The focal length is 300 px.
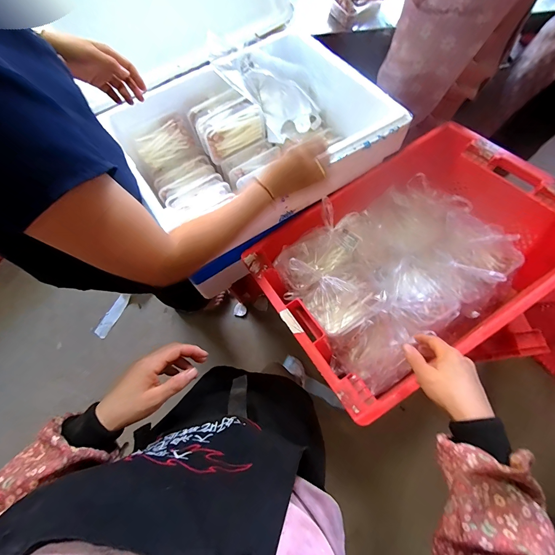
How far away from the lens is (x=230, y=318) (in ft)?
4.61

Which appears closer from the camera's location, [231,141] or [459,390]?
[459,390]

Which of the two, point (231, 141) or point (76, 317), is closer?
point (231, 141)

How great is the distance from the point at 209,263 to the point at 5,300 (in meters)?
1.35

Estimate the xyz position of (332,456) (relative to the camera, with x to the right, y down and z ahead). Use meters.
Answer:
(0.244, 0.802, 1.321)

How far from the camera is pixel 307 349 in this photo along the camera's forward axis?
54.1cm

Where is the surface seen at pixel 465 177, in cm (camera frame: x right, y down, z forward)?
(46.9, -24.9, 73.4)

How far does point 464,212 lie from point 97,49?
82.2cm

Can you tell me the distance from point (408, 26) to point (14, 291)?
180.4 cm

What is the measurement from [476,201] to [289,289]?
0.52 metres

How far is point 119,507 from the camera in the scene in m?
0.22

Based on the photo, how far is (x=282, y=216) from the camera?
655mm

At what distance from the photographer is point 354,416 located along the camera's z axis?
477mm

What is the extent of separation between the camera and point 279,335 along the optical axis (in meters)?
1.36

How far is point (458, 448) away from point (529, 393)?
135.7 centimetres

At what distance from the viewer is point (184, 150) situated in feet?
2.69

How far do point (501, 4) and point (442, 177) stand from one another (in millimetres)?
326

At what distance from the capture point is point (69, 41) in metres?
0.47

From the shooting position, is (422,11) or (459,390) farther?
(422,11)

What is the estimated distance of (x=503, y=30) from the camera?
57.4 centimetres

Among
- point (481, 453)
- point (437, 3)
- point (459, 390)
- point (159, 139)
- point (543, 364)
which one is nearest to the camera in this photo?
point (481, 453)

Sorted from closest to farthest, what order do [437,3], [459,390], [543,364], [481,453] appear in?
[481,453] < [459,390] < [437,3] < [543,364]

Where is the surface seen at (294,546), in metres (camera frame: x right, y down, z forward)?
(0.012, 0.194, 0.213)
